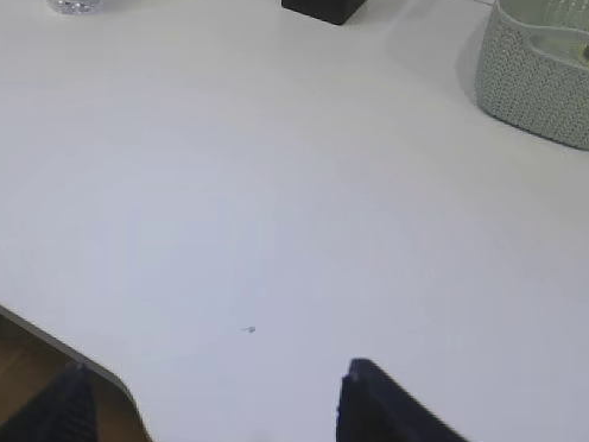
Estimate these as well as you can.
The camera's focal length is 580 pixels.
The basket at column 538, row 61, left or right of the fingertips, and how much (metres)?
=> 0.258 meters right.
In the gripper's camera frame: up or down to point at the basket?
=> Up, in its own frame.
How much more must the gripper move forward for its fingers to be level with the basket (metres)?
=> 0.368 meters from the fingertips.
